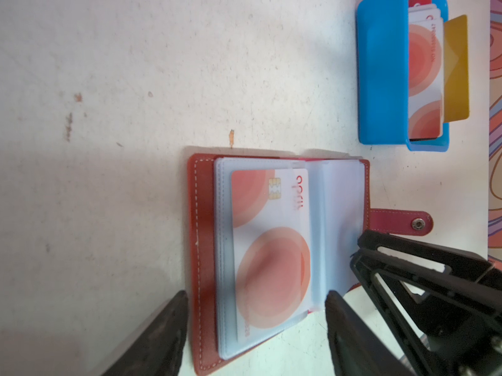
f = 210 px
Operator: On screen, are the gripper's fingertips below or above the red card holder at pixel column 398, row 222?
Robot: The gripper's fingertips appear below the red card holder at pixel column 398, row 222 in the 2D image.
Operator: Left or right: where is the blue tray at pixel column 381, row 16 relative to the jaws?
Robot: I'd say right.
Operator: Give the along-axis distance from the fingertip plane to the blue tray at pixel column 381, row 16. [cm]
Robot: 13.4 centimeters.
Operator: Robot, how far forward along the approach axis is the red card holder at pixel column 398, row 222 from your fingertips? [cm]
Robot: 8.7 centimeters in the pointing direction.
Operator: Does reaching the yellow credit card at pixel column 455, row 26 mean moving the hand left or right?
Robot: Right, no doubt.
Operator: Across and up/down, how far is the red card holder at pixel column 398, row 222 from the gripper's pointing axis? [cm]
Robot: In the gripper's frame, pointing the fingers straight at the red card holder at pixel column 398, row 222 calls for a shift of 12.4 centimeters to the right and 2.2 centimeters down.
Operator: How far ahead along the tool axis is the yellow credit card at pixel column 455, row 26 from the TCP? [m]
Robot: Around 0.162 meters forward.
